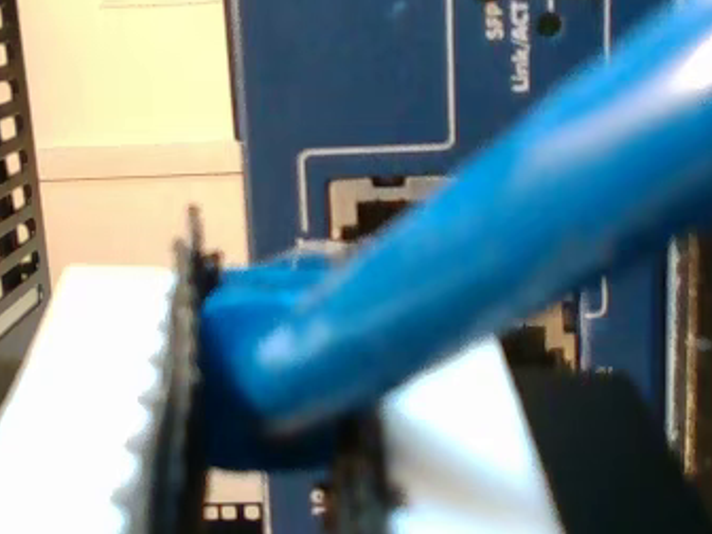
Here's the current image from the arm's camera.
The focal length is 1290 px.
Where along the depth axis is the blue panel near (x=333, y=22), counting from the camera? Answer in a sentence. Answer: I'd estimate 14.0 cm.
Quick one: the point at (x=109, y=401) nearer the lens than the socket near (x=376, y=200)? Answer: yes
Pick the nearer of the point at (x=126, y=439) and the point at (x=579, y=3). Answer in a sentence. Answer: The point at (x=126, y=439) is nearer.
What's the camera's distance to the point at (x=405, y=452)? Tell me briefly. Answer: About 8.5 cm from the camera.
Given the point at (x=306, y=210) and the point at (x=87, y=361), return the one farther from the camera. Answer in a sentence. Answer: It would be the point at (x=306, y=210).
